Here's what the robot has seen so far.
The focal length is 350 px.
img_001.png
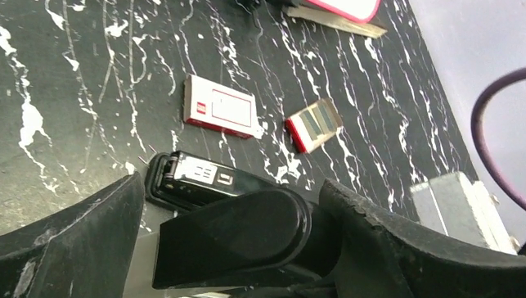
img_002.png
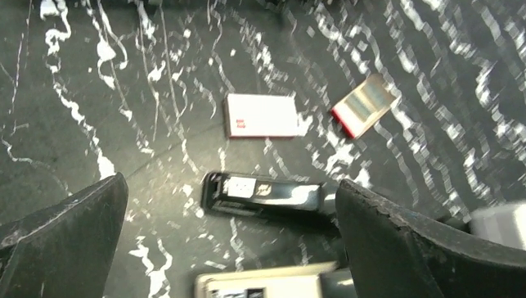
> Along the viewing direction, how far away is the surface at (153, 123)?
Around 0.304 metres
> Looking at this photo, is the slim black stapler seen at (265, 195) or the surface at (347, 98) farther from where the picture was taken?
The surface at (347, 98)
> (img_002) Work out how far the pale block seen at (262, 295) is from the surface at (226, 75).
Around 0.201 metres
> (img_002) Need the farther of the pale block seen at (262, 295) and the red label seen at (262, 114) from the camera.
The red label
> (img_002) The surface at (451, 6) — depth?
Around 0.517 metres
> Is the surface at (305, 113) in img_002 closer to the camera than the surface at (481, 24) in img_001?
Yes
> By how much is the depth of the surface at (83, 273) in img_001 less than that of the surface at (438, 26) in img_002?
0.403 metres
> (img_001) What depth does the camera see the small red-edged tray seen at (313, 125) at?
Around 0.386 metres
